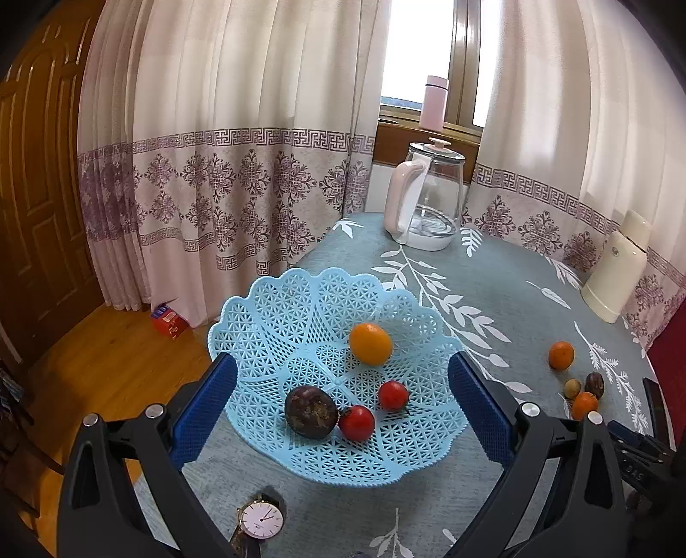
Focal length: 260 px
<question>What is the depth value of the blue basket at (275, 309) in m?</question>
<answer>0.252</answer>
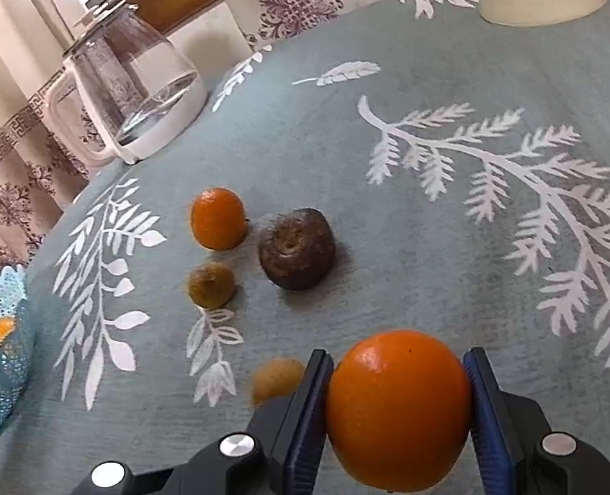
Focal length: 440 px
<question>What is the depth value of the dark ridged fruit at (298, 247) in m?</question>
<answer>0.214</answer>
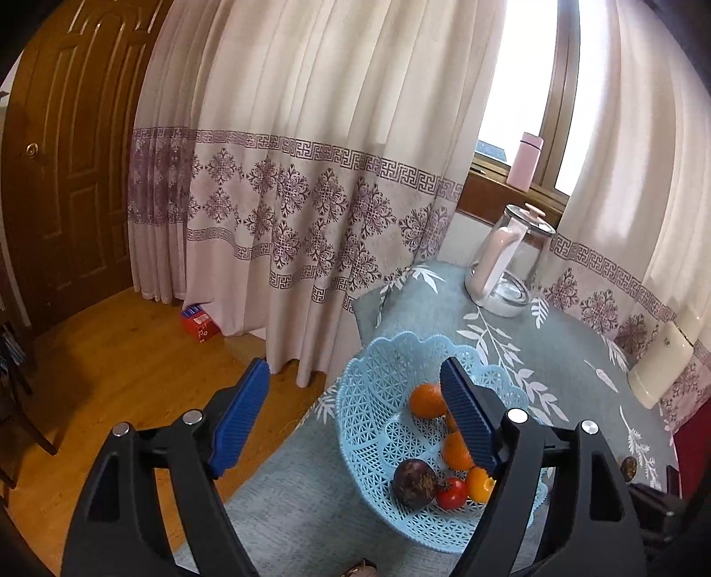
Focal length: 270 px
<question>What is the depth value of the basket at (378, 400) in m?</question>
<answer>0.236</answer>
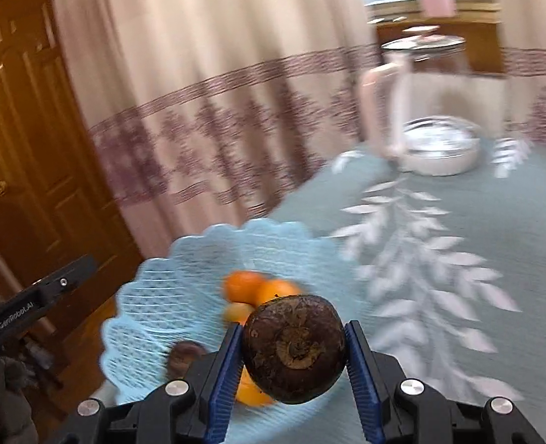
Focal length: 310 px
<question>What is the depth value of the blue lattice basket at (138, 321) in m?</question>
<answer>0.252</answer>
